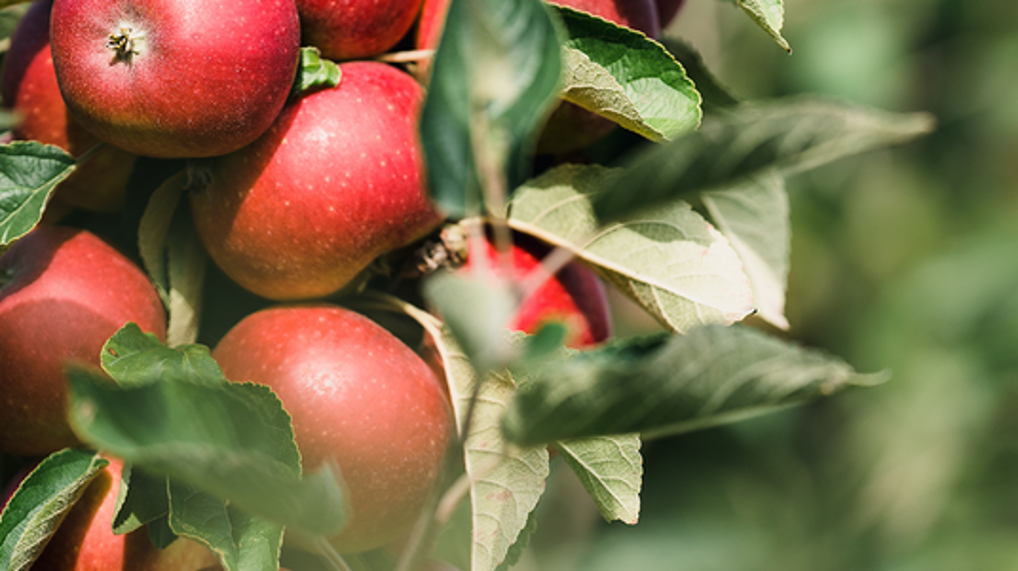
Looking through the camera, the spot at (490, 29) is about 382 millimeters away.
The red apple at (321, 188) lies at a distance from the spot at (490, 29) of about 117 millimeters.
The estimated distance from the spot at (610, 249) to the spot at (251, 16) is 113 millimeters.
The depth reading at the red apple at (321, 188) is 486 millimeters.
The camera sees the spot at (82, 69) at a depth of 470 millimeters.
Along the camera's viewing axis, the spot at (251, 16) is 475 millimeters out.
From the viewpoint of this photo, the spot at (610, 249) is 500 millimeters away.
